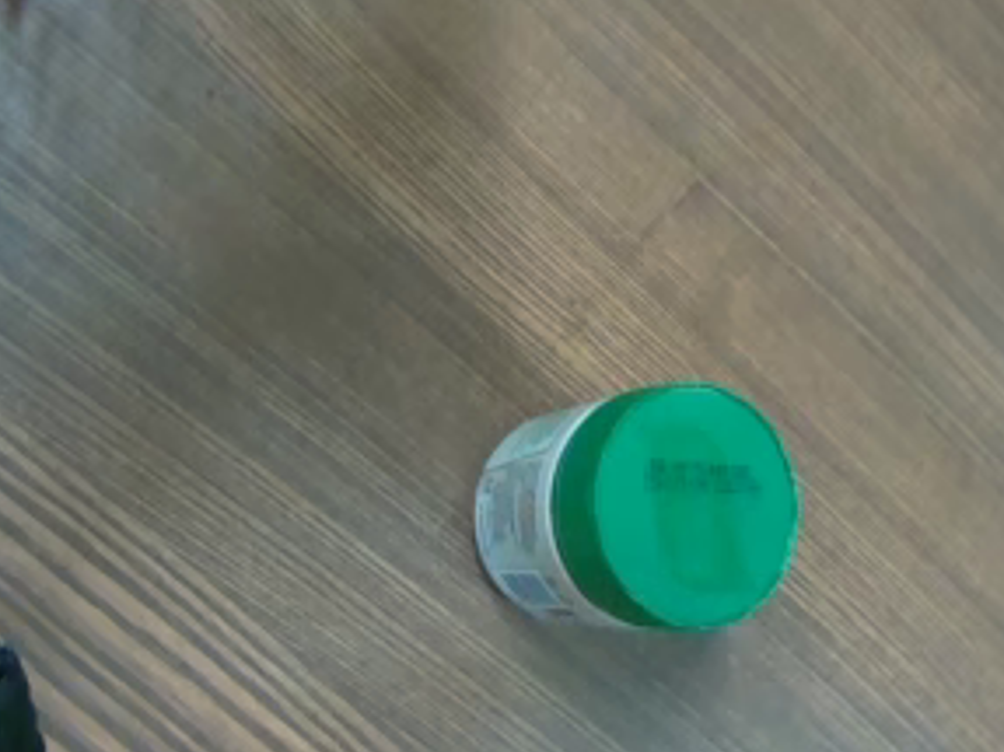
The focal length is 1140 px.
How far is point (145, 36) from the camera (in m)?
0.345
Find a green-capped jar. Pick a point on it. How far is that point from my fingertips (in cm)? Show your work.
Where the fingertips would meet: pixel (580, 707), depth ≈ 9.5 cm
Green-capped jar: pixel (638, 484), depth ≈ 29.7 cm
Ahead = object depth - fingertip depth = 29.7 - 9.5 = 20.2 cm
Right of the fingertips ≈ 1.3 cm
Down from the fingertips ≈ 1.3 cm
Distance = √(ahead² + right² + down²) = √(20.2² + 1.3² + 1.3²) = 20.3 cm
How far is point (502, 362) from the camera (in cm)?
37.9
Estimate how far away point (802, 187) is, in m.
0.459
